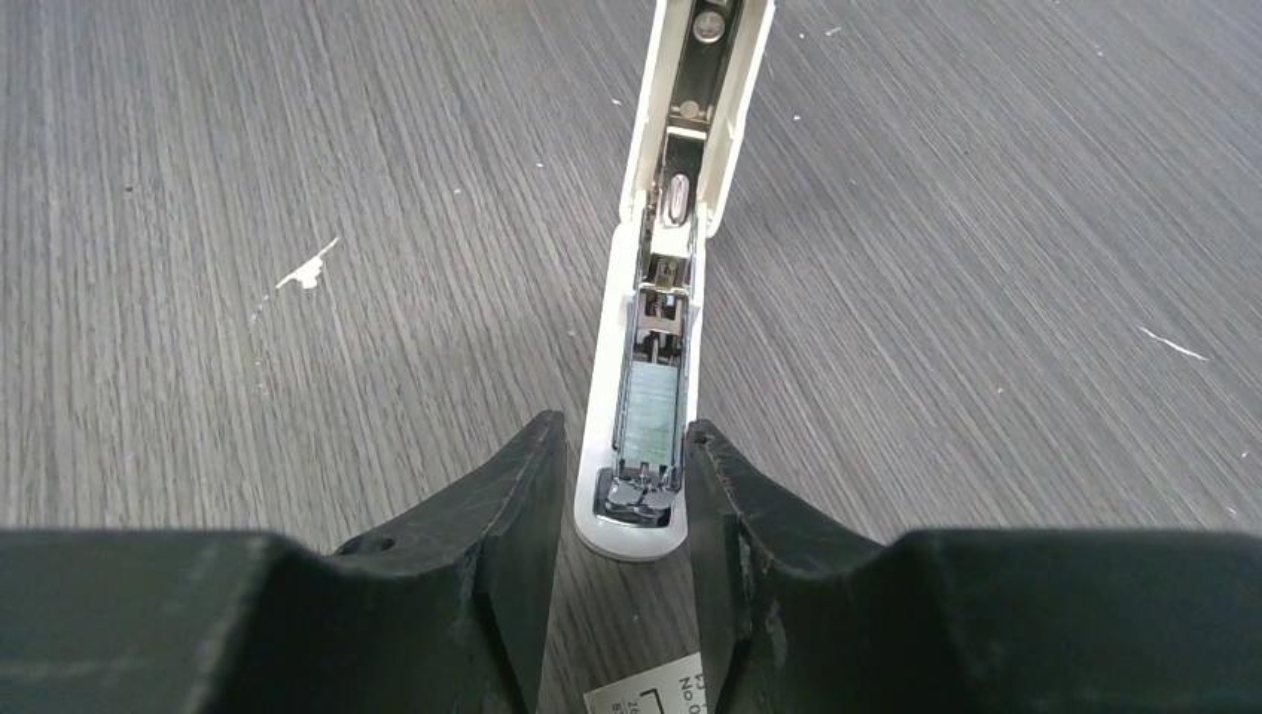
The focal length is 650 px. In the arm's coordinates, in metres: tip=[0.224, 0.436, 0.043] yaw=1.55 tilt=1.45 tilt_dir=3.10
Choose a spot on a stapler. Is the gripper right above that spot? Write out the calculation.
Stapler: at (707, 40)
Going straight down, the gripper lands at: (614, 450)
Error right in the picture ≈ 0.013 m
Error up in the picture ≈ 0.085 m
Picture right, in the arm's axes = (cos(yaw), sin(yaw)) = (cos(1.55), sin(1.55)) = (0.021, 1.000)
Picture up, in the arm's axes = (-sin(yaw), cos(yaw)) = (-1.000, 0.021)
Move = error right × picture right + error up × picture up = 0.013 × (0.021, 1.000) + 0.085 × (-1.000, 0.021) = (-0.085, 0.015) m
Target = tip + move = (0.224, 0.436) + (-0.085, 0.015) = (0.139, 0.451) m
Length of the move = √((-0.085)² + 0.015²) = 0.086 m
Lined up (within 0.02 m)? 0.086 ≥ 0.02, so no
